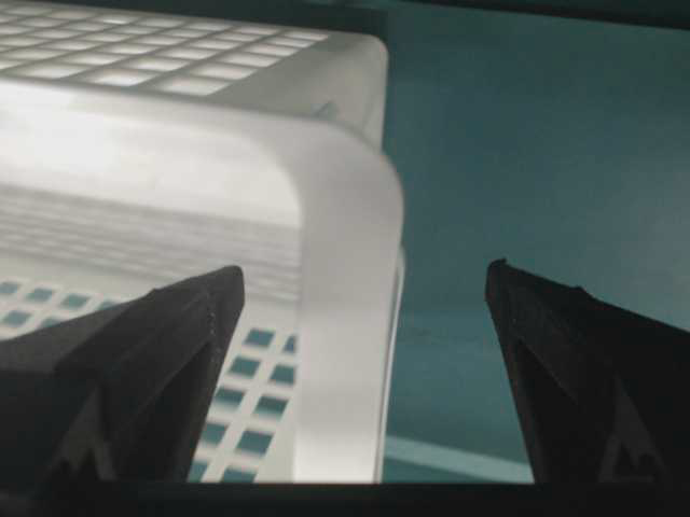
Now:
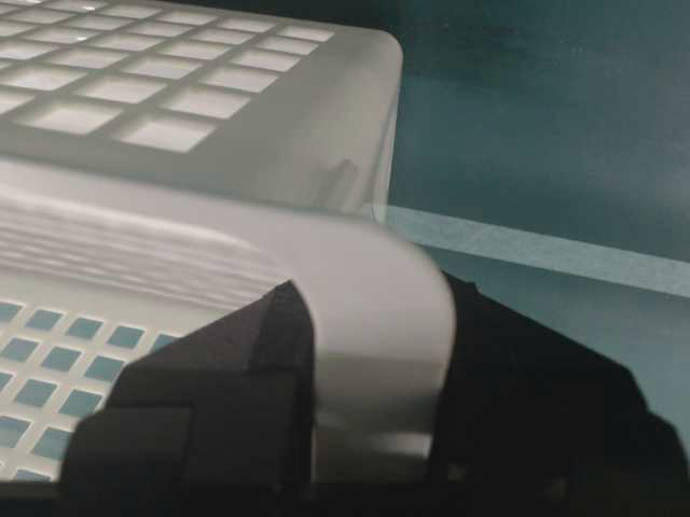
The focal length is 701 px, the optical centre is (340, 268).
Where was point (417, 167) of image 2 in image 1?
hidden
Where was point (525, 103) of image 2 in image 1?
[441, 374]
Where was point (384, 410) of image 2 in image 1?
out of view
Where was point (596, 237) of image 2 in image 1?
[504, 454]
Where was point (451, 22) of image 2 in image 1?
hidden
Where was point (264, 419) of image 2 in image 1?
out of view
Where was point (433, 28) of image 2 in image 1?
hidden
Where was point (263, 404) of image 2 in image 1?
out of view
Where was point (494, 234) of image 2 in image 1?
[433, 449]
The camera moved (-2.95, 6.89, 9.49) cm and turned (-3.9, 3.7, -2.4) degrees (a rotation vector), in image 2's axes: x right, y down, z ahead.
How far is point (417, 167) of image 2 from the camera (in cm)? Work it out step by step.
Match in image 1: hidden, so can't triangulate
Depth ~ 20.7 cm
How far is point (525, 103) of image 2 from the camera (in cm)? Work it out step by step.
Match in image 1: (441, 374)
Lens distortion: small
Without the rotation = (441, 374) rotated by (3.9, -3.7, 2.4) degrees = (391, 328)
Shift in y = 328 - 103 = 225 px
Pixels from centre = 328 - 268 = 60 px
Depth = (focal length * move down - pixels from centre * move ahead) / shift = (701 * 6.89 - 60 * 9.49) / 225 = (4829.89 - 569.4) / 225 = 4260.49 / 225 = 18.9 cm
